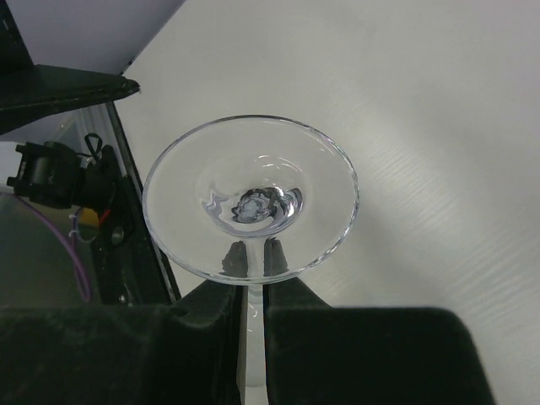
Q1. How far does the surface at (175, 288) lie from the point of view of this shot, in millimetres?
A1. 451 millimeters.

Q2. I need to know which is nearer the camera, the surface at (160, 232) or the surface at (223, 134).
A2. The surface at (160, 232).

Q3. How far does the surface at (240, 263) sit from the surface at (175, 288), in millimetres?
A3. 393 millimeters.

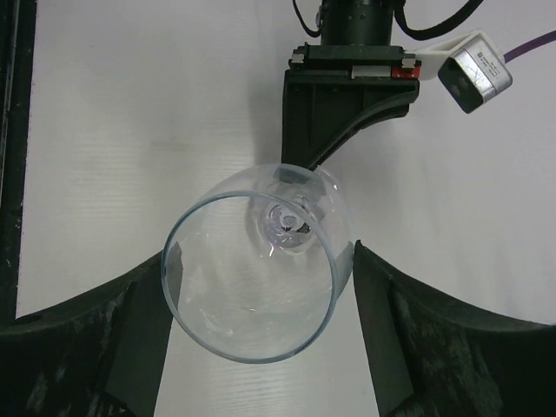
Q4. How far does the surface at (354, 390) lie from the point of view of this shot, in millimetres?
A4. 344 millimeters.

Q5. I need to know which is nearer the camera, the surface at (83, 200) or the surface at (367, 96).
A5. The surface at (367, 96).

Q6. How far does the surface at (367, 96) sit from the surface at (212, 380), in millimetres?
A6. 286 millimeters.

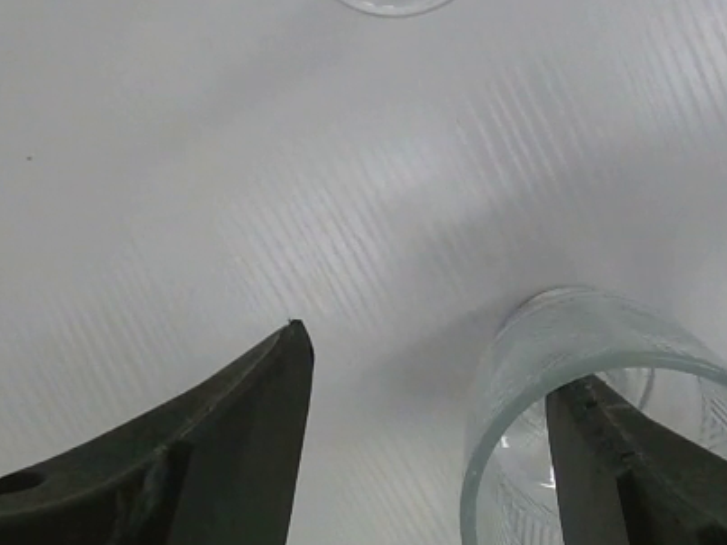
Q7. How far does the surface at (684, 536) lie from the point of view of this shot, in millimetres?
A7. 63 millimeters.

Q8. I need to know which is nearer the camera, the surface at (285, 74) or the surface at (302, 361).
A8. The surface at (302, 361).

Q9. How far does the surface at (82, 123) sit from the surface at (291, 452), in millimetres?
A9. 167 millimeters.

